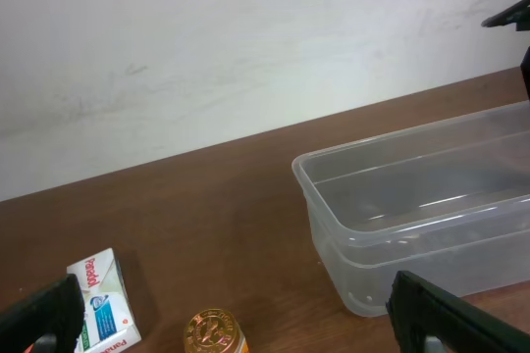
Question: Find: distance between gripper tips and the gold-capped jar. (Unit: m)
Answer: 0.145 m.

